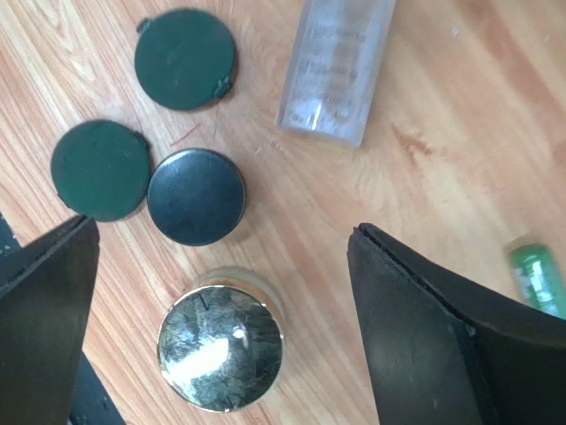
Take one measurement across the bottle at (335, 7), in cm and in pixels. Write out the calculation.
Physical span ≈ 3.9 cm
Edges: (306, 0), (390, 21)
Span in pixels = √((390 - 306)² + (21 - 0)²) = 87 px
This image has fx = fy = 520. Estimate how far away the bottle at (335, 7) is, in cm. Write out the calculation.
Depth = focal length · physical span / span in pixels = 520 · 3.9 / 87 = 23.3 cm
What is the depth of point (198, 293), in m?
0.223
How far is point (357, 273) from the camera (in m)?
0.141
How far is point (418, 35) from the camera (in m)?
0.258
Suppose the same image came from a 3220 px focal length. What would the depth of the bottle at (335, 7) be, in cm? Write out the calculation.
Depth = focal length · physical span / span in pixels = 3220 · 3.9 / 87 = 144.3 cm
